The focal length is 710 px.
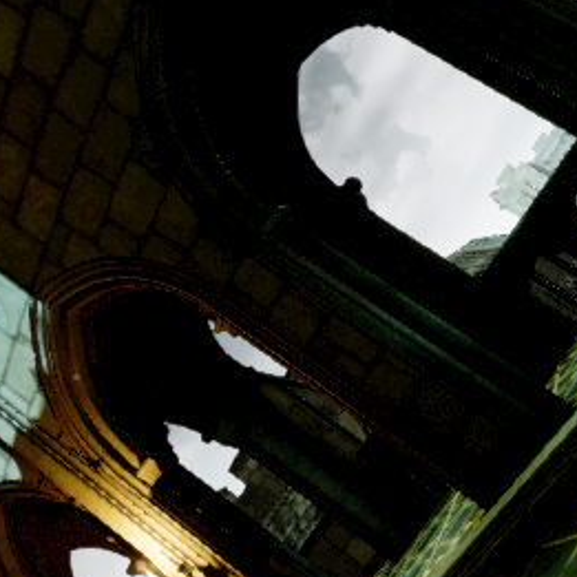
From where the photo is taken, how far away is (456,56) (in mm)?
5866

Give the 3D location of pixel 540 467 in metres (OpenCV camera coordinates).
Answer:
(1.70, 1.25, 4.76)

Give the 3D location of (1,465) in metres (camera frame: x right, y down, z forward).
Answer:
(-3.33, 2.08, 7.78)

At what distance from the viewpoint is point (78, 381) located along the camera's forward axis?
24.5 feet

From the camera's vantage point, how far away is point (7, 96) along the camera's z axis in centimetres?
688

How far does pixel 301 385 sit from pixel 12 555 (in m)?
4.87

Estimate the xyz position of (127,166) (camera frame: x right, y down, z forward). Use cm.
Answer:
(-146, -102, 653)

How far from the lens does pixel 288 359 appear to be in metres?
6.30

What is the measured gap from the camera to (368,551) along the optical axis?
1963 cm

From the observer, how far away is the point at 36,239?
23.2ft

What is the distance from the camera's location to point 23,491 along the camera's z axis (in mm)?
7826

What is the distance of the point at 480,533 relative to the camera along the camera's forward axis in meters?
4.98

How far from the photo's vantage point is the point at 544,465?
4.74 metres
